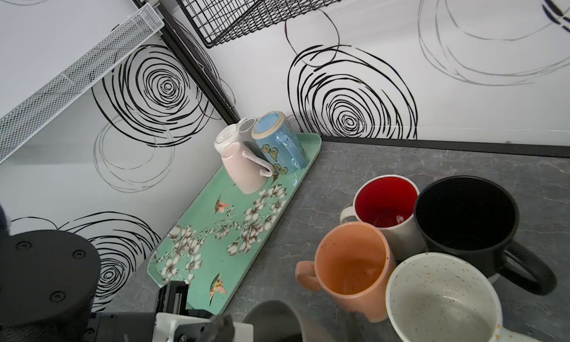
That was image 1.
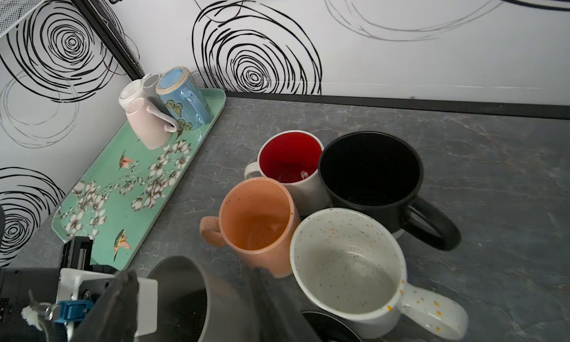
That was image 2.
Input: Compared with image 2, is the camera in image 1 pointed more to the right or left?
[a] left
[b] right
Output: a
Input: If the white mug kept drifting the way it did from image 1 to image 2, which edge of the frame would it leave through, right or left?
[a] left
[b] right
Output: a
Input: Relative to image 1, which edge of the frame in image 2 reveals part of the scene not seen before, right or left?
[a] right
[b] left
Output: a
